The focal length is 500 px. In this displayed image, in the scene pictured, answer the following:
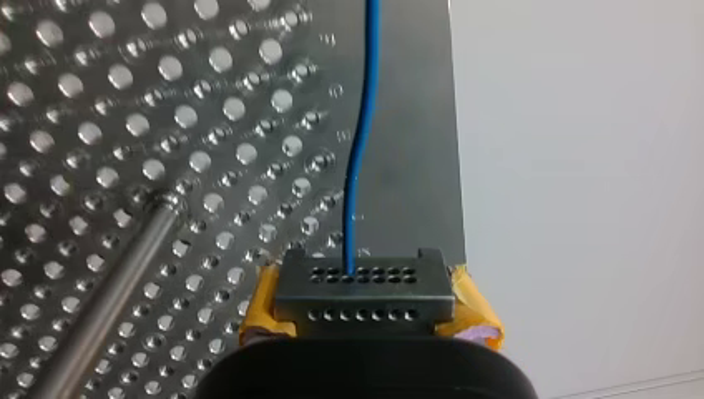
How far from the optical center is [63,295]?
239mm

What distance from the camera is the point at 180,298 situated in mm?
247

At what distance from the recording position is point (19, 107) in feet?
0.656

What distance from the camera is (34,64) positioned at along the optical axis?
0.193 m

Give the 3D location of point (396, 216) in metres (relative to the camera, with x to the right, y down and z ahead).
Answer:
(0.020, 0.002, 0.235)

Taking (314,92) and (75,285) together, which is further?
(75,285)

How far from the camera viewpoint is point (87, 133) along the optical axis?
20.7 centimetres

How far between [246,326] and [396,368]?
0.159ft

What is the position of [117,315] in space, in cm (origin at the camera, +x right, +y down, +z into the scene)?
(-7.3, 3.1, 15.4)

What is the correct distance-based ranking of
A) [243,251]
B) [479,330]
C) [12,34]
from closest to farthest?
[479,330] → [12,34] → [243,251]

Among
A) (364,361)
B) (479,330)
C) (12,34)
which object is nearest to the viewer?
(364,361)

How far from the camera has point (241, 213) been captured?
22.9 centimetres

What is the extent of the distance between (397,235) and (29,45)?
0.557 feet

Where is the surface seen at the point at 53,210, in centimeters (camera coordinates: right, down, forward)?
(-13.2, -0.1, 22.1)

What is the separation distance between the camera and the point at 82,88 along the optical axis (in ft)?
0.653

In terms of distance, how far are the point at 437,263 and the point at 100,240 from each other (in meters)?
0.167

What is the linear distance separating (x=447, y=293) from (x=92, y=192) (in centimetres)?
17.0

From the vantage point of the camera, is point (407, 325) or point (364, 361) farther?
point (407, 325)

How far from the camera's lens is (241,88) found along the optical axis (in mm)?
204

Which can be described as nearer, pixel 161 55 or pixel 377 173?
pixel 161 55

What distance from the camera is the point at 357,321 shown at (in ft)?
0.395

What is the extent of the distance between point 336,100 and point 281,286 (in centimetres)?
10.8

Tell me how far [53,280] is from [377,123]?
0.167 metres
